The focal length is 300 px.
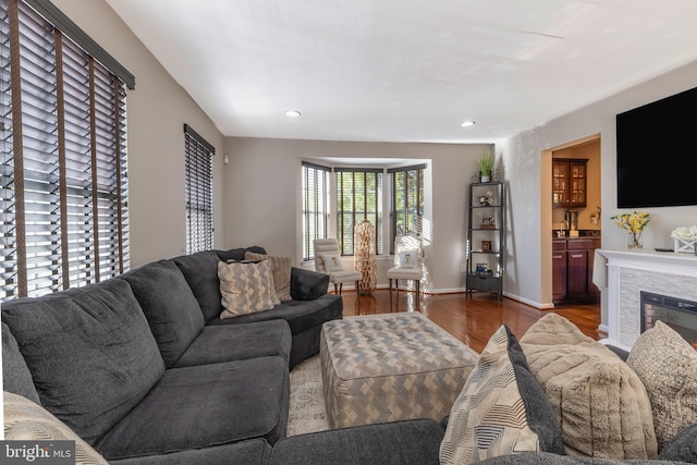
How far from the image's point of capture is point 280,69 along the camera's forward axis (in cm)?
252

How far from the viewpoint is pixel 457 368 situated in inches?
61.3

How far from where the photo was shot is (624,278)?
2.81 meters

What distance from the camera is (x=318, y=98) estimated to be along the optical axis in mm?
3127

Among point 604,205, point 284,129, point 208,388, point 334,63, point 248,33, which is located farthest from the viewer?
point 284,129

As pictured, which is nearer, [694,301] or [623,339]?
[694,301]

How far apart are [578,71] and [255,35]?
269 centimetres

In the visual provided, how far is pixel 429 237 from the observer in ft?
16.7

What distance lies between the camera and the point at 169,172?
101 inches

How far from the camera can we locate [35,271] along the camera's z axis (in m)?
1.30

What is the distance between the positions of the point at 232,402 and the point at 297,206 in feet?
12.2

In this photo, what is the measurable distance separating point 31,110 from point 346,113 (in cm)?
280

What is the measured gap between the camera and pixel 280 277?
3.10 metres

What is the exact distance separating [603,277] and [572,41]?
2.27 meters

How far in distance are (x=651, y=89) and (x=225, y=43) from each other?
369cm

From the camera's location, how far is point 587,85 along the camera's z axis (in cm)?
289

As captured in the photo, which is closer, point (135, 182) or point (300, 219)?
point (135, 182)

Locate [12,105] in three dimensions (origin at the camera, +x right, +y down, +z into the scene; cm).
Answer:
(-131, -50, 118)

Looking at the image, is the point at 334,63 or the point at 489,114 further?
the point at 489,114

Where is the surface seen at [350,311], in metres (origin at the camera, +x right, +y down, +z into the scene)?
(0.02, 1.09, 4.15)

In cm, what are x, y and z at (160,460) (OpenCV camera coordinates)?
(-58, 70, 93)

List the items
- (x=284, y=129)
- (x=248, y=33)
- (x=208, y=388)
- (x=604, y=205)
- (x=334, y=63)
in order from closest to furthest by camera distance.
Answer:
1. (x=208, y=388)
2. (x=248, y=33)
3. (x=334, y=63)
4. (x=604, y=205)
5. (x=284, y=129)

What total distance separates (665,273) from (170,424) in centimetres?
351
